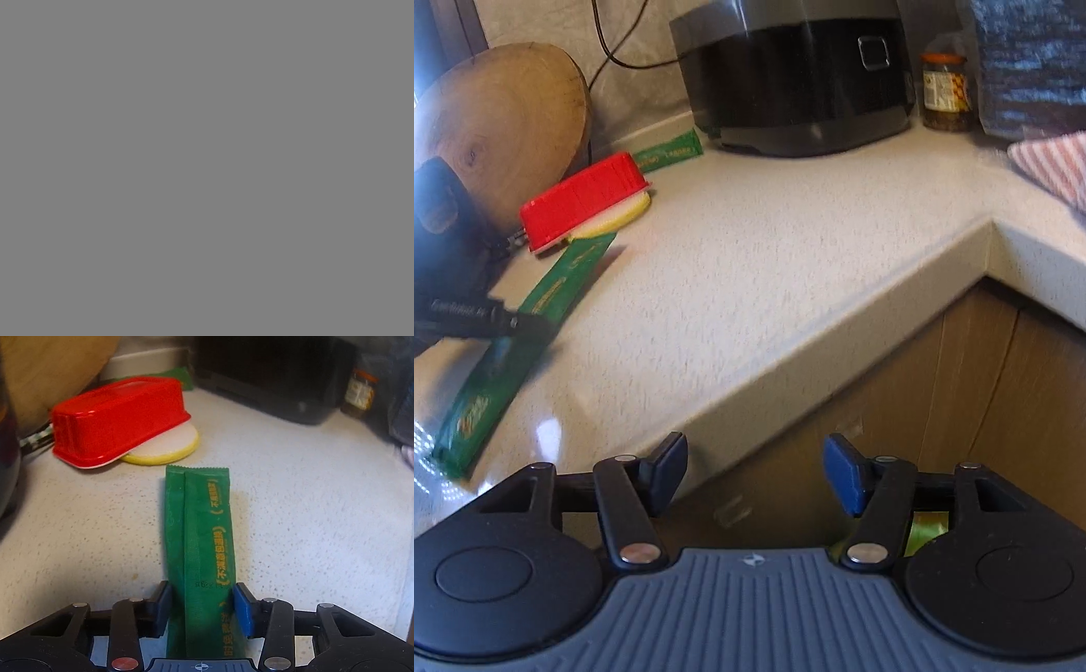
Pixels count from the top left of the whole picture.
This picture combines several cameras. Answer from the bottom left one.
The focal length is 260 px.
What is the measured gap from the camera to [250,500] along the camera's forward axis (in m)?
0.254

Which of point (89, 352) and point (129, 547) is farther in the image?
point (89, 352)

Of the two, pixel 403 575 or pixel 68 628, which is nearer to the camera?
pixel 68 628

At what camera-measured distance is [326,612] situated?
8.3 cm

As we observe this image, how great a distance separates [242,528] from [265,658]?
0.553 feet

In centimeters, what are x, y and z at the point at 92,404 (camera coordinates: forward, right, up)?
(24.2, -11.9, 10.9)

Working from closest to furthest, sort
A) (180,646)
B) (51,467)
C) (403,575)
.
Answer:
1. (180,646)
2. (403,575)
3. (51,467)

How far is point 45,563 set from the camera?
6.93 inches

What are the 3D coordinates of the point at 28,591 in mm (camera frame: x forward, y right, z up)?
(156, -138, -64)

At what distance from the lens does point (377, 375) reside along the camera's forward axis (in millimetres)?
472

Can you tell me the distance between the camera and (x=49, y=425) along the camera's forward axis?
0.946ft

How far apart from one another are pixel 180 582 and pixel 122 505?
0.120 meters

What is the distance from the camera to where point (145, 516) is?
224 mm

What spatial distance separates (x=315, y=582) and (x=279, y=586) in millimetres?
34

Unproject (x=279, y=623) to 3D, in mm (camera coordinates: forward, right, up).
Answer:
(79, 25, -40)

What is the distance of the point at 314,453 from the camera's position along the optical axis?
13.65 inches

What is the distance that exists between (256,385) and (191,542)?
0.343m

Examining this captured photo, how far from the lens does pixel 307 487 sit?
285mm

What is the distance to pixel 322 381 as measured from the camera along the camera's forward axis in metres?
0.357

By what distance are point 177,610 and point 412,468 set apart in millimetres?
519

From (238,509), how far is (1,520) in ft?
0.790

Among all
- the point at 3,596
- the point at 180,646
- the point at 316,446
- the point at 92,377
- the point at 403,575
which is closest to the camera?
the point at 180,646

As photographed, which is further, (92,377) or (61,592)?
(92,377)
